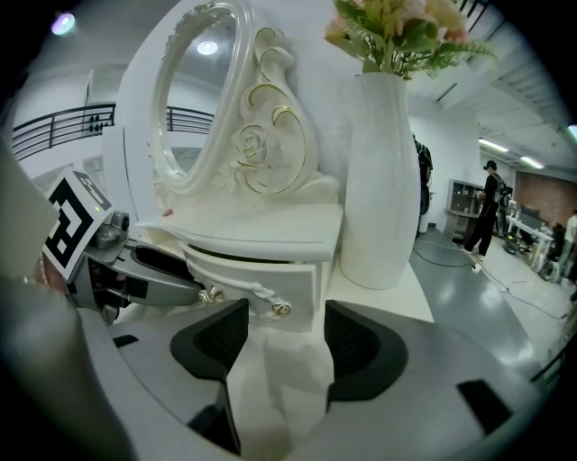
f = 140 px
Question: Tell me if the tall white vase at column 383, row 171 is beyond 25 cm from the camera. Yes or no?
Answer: no

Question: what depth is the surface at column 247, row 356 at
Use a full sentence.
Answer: The z-distance from the camera to the surface at column 247, row 356 is 10 cm.

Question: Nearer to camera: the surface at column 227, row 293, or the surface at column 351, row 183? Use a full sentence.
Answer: Of the surface at column 227, row 293 and the surface at column 351, row 183, the lower depth value goes to the surface at column 227, row 293.

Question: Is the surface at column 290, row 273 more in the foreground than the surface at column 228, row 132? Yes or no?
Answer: yes

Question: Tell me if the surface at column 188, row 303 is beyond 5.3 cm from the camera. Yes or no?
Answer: yes

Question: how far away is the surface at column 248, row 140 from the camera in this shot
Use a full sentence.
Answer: Along the camera's viewing axis, the surface at column 248, row 140 is 18 cm out.

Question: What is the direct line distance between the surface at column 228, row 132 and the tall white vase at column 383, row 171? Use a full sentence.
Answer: The distance of the surface at column 228, row 132 from the tall white vase at column 383, row 171 is about 25 cm.

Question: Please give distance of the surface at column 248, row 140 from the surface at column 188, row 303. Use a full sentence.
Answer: The surface at column 248, row 140 and the surface at column 188, row 303 sit about 23 cm from each other.

